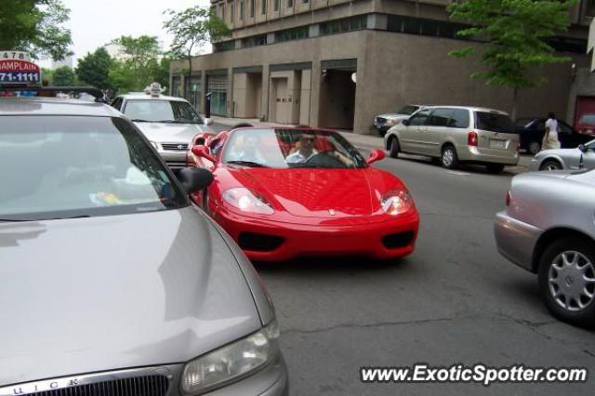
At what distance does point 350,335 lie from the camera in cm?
409

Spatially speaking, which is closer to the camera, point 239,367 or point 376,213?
point 239,367

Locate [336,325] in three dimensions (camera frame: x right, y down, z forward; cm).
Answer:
(28, 92, 425)

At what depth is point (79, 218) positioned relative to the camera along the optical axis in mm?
2938

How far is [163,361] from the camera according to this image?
2.02m

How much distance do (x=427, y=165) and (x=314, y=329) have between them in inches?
537

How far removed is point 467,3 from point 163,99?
45.7 ft

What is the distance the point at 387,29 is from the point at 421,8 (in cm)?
240

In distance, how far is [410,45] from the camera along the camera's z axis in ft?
102

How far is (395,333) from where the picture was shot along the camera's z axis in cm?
414

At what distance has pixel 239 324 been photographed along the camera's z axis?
2252mm

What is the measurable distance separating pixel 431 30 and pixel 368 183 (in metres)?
28.1

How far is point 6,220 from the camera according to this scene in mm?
2889

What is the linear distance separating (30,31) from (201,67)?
3434cm

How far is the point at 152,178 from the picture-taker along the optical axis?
3.50m

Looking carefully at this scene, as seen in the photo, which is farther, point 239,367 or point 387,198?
point 387,198

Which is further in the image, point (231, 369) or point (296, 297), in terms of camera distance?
point (296, 297)

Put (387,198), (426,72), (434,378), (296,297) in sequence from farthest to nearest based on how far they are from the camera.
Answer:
1. (426,72)
2. (387,198)
3. (296,297)
4. (434,378)

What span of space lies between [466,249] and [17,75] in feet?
43.8

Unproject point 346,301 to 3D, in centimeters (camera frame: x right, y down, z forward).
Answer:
(39, 84, 477)

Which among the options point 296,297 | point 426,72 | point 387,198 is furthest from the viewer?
point 426,72

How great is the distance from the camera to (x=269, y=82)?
41719 mm

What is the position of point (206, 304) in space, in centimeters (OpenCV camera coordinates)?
(-35, 42, 231)
